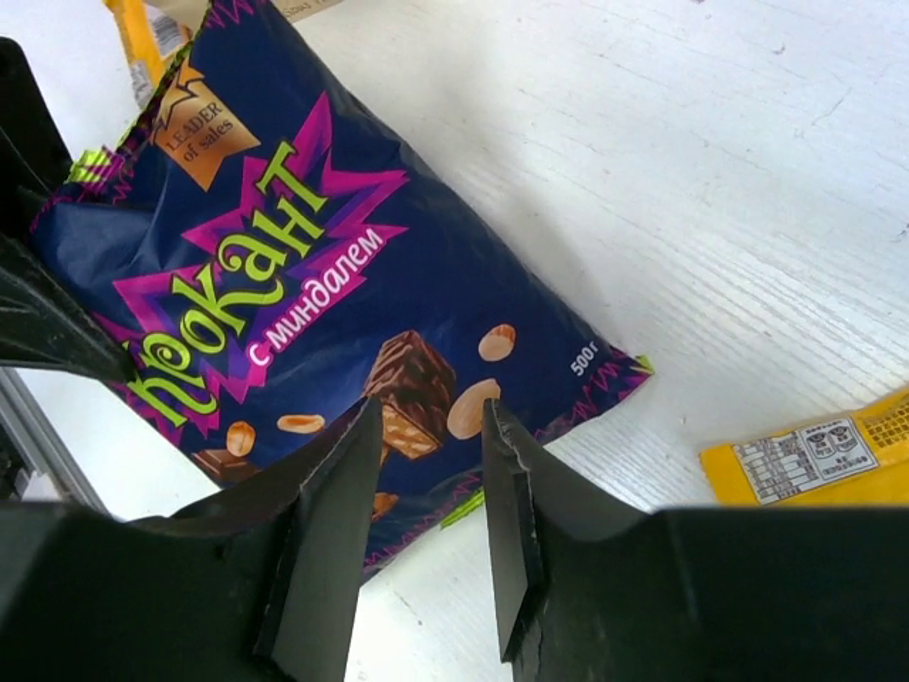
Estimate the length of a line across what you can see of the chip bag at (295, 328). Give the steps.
Real size: about 14.7 cm
Opposite edges: (180, 448), (439, 181)
Size in the image = sqrt((439 - 180)^2 + (448 - 181)^2) = 372 px
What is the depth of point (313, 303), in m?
0.196
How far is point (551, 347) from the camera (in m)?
0.221
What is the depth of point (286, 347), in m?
0.201
